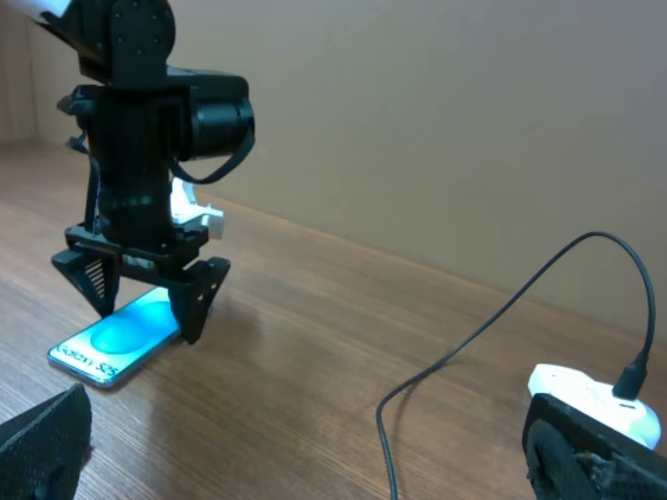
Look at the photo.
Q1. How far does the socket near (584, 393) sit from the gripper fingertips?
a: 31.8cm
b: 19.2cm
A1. a

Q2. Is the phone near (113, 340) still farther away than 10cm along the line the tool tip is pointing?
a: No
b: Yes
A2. b

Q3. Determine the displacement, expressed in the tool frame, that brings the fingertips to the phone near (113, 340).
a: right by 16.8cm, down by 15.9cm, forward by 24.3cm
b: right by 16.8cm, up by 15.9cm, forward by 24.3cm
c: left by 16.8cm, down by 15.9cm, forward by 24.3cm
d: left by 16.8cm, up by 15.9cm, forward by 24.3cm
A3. c

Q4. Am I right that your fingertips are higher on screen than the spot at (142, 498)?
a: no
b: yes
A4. b

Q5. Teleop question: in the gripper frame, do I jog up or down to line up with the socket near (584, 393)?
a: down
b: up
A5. a

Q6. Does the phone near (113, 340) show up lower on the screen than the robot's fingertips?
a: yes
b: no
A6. b

